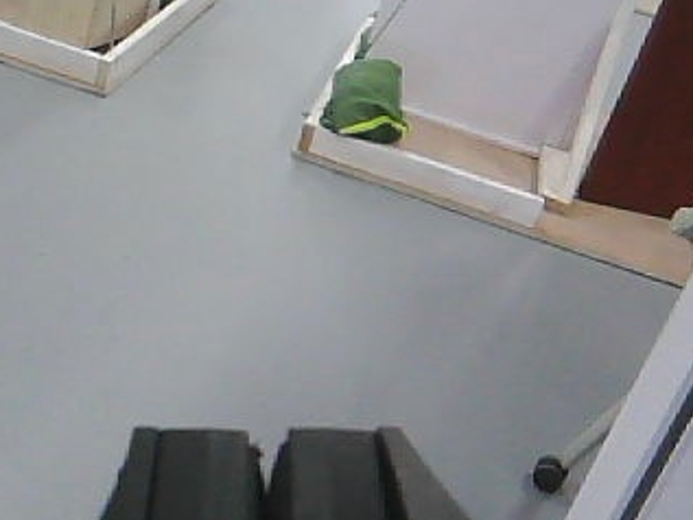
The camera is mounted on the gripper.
1. I need the depth offset of the spot at pixel (210, 123) relative to the spot at pixel (237, 291), please. I need it in feet. A rough figure will do.
2
2. Which one is deeper in the image, the spot at pixel (377, 374) or the spot at pixel (580, 346)?
spot at pixel (580, 346)
3. Does the spot at pixel (33, 31) or the spot at pixel (530, 479) sit farther from the camera?
spot at pixel (33, 31)
4. Quick one: depth of the spot at pixel (619, 103) (feet)? A rough figure will do.
9
5. how far apart the spot at pixel (33, 31) and the spot at pixel (530, 479)
I need it in feet. A rough figure will do.
6
